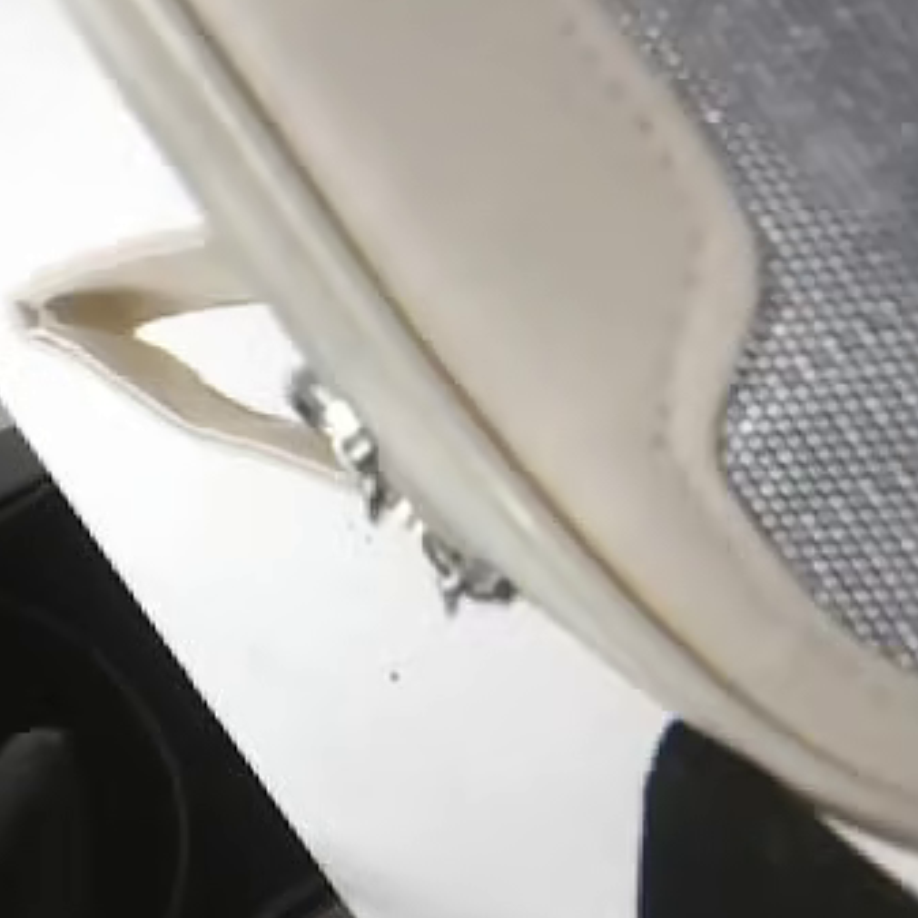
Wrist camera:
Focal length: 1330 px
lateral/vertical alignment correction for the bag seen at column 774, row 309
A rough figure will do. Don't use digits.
Right: three centimetres / up: five centimetres
